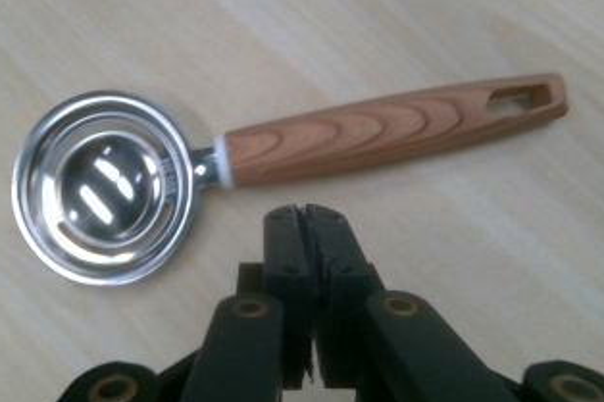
How far should the jaws open to grab the wood-grain handle located at column 389, row 129?
=> 0.9 in
Need to know how long the wood-grain handle located at column 389, row 129 is before moving on.
A) 1.0 in B) 4.7 in C) 1.7 in D) 2.8 in
=> B) 4.7 in
Distance of the spoon located at column 112, row 175 relative to the wood-grain handle located at column 389, row 129?
A) 4.2 in B) 1.9 in C) 2.8 in
=> A) 4.2 in
